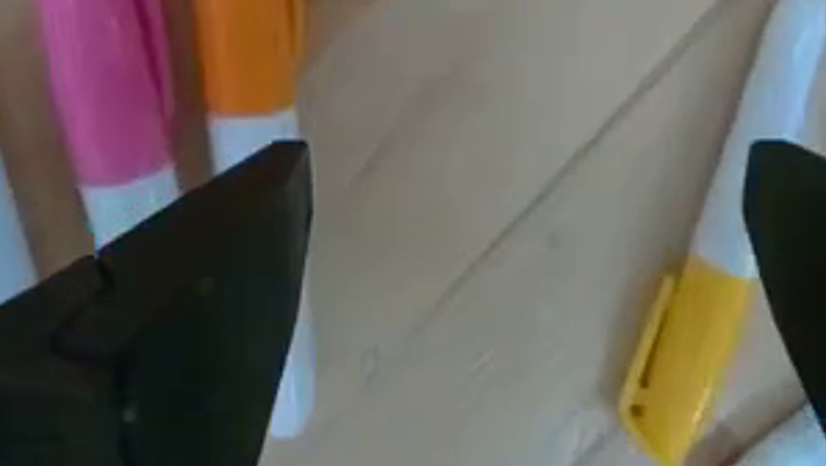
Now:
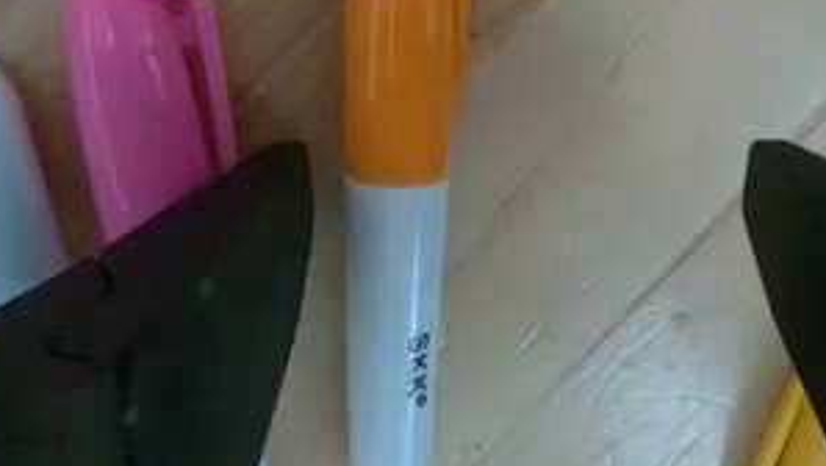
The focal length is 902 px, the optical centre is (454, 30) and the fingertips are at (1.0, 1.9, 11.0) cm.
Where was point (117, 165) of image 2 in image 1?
[77, 76]
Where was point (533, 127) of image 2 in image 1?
[409, 68]
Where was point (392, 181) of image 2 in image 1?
[240, 112]
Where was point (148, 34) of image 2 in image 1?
out of view
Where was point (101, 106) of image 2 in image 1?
[63, 24]
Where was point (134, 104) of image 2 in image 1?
[90, 21]
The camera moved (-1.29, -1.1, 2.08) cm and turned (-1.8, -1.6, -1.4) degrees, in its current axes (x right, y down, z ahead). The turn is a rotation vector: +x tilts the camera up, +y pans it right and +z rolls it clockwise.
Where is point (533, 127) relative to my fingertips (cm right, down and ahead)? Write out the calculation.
In image 1: (409, 68)
Lens distortion: small
Without the rotation = (409, 68) rotated by (1.8, 1.6, 1.4) degrees = (434, 39)
Shift in x = 434 - 533 = -99 px
Pixels from centre = 434 - 454 = -20 px
Depth = (focal length · move right - pixels from centre · move ahead) / shift = (902 · (-1.29) - (-20) · 2.08) / (-99) = (-1163.58 - (-41.6)) / (-99) = -1121.98 / (-99) = 11.3 cm
Right of the camera = (x - centre x) · depth / focal length = (533 - 454) · 11.3 / 902 = 1.0 cm
Down from the camera = (y - centre y) · depth / focal length = (127 - 30) · 11.3 / 902 = 1.2 cm
From the fingertips = (right, down, depth) - fingertips = (1.0, 1.2, 11.3) - (1.0, 1.9, 11.0) = (0.0, -0.7, 0.3) cm
Between the fingers? maybe
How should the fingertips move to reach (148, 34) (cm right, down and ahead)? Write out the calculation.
In image 1: out of view, so can't triangulate
Depth by eye ≈ 9.1 cm
Right of the camera = (x - centre x) · depth / focal length = (148 - 454) · 9.1 / 902 = -3.1 cm
Down from the camera = (y - centre y) · depth / focal length = (34 - 30) · 9.1 / 902 = 0.0 cm
From the fingertips = (right, down, depth) - fingertips = (-3.1, 0.0, 9.1) - (1.0, 1.9, 11.0) = (-4.1, -1.9, -1.9) cm
Between the fingers? no
